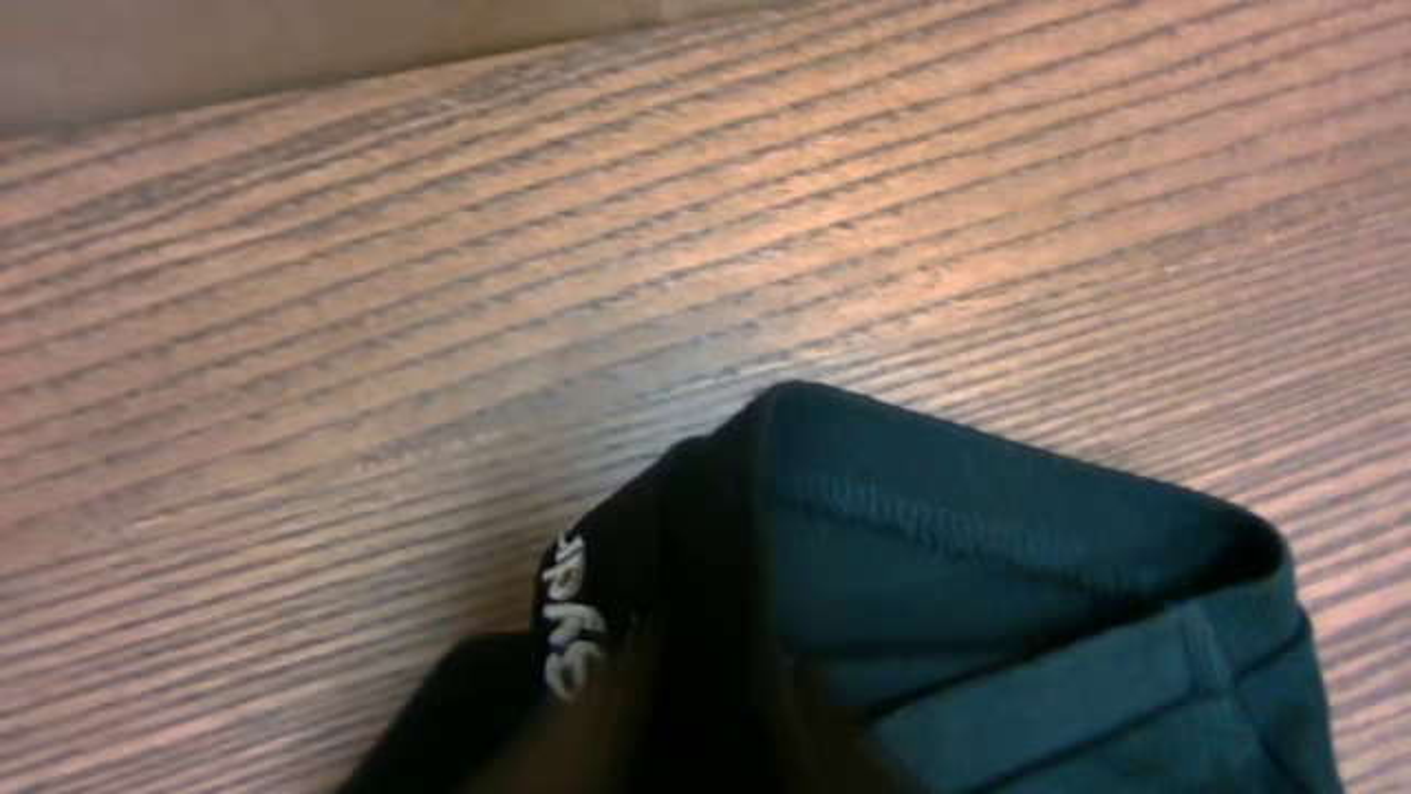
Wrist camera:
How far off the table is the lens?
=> 13.1 centimeters
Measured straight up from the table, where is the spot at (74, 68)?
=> 1.5 centimeters
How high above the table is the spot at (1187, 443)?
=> 0.0 centimeters
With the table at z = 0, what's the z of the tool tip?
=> 3.1 centimeters
